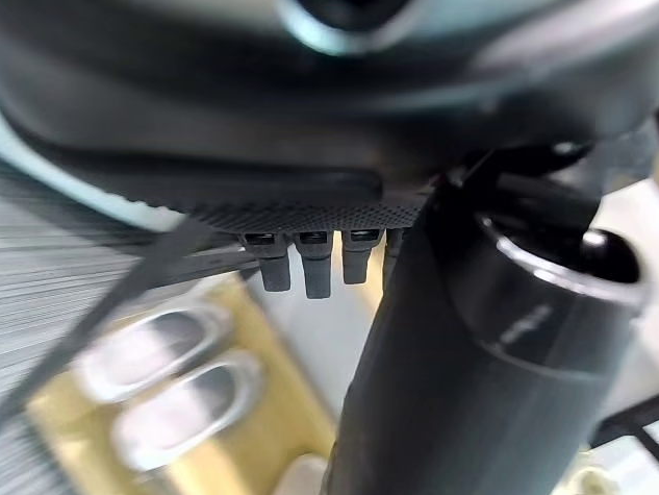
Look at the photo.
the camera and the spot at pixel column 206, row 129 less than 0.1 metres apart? yes
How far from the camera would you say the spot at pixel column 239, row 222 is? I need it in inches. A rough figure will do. Approximately 3 inches.
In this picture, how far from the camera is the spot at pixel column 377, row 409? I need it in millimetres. It's 74 millimetres away.
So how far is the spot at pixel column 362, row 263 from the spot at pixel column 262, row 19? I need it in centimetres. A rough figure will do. It comes to 13 centimetres.
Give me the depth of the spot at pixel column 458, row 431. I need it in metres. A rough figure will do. Depth: 0.06 metres.
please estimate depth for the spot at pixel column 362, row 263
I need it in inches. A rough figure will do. Roughly 7 inches from the viewpoint.
